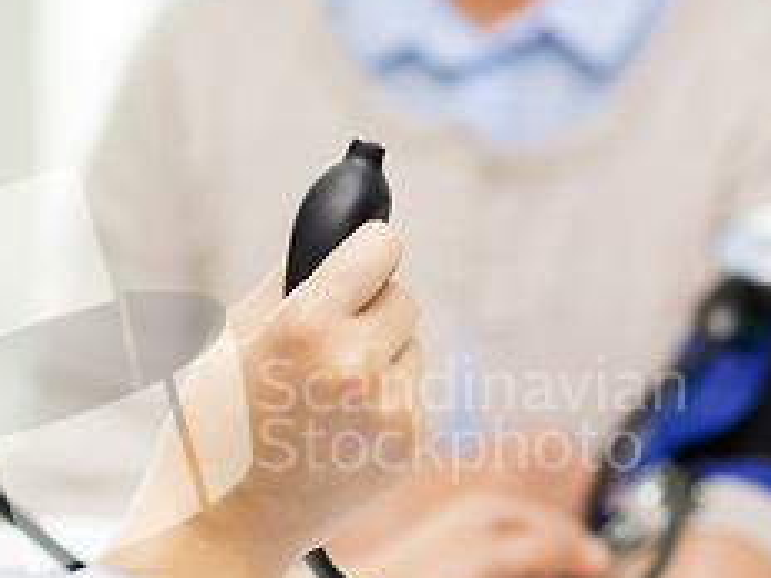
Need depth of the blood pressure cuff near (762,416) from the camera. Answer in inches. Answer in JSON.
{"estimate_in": 48}
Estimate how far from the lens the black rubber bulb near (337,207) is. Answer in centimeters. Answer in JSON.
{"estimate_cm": 74}
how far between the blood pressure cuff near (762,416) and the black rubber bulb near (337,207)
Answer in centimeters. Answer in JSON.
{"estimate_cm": 56}
